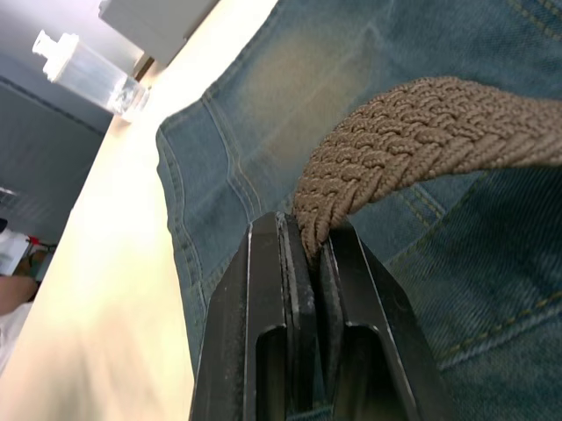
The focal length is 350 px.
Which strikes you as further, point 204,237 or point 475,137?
point 204,237

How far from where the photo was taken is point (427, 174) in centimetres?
6.2

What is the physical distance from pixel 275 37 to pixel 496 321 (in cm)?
30.5

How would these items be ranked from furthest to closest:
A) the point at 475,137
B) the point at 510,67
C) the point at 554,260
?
the point at 510,67 → the point at 554,260 → the point at 475,137

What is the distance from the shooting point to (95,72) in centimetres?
54.9

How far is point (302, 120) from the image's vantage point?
237 millimetres

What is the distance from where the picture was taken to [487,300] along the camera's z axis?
0.313ft

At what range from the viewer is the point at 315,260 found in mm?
70

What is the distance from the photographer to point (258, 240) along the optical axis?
0.231 feet

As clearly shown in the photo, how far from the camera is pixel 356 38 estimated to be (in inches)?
8.83

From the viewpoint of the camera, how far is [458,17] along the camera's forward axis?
15.5 centimetres

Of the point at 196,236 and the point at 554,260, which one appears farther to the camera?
the point at 196,236

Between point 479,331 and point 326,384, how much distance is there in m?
0.056

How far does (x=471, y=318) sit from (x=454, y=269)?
16mm

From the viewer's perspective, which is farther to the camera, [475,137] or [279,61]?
[279,61]

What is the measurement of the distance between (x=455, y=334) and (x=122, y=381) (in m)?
0.276

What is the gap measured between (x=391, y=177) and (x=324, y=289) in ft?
0.080

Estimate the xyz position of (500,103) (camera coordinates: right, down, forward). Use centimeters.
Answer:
(4.3, -1.9, 6.5)

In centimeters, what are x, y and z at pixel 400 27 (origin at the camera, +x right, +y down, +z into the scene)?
(6.8, -9.7, 18.7)

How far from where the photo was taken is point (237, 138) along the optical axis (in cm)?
29.5

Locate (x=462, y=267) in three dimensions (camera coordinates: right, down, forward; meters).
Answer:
(0.057, 0.020, 0.104)

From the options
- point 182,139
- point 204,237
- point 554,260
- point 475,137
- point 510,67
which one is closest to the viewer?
point 475,137
